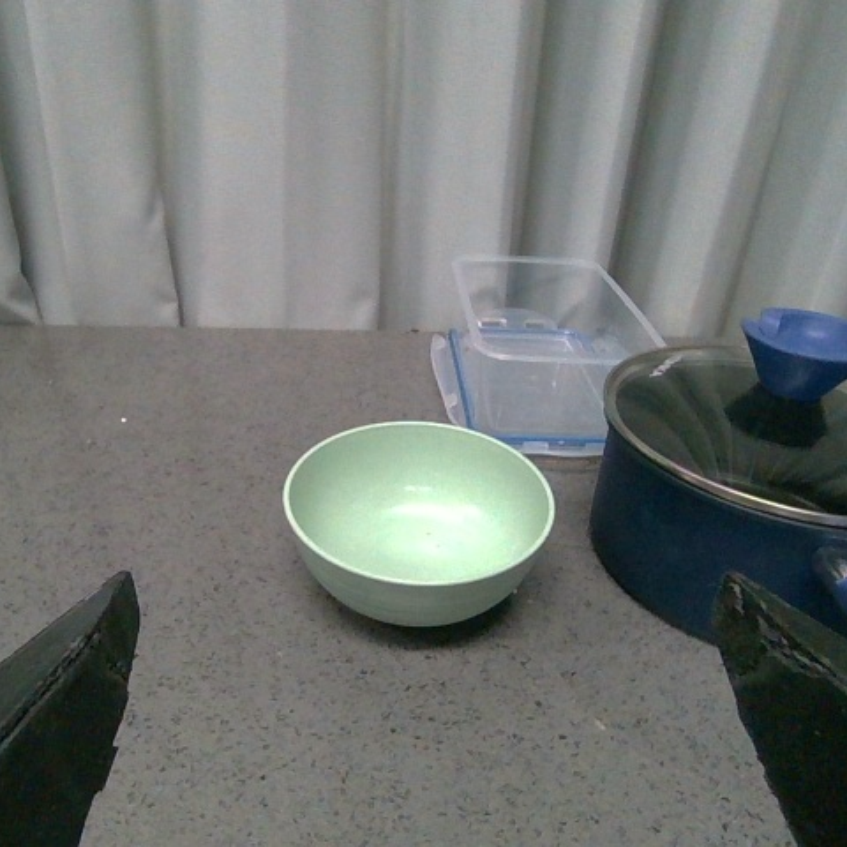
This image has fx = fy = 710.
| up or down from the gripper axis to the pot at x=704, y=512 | down |
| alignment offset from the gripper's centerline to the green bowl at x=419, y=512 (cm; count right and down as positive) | (+3.0, +18.3) |
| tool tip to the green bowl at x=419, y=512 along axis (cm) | 26.5 |
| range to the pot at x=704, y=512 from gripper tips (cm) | 26.7 |
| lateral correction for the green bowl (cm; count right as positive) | +3.0 |
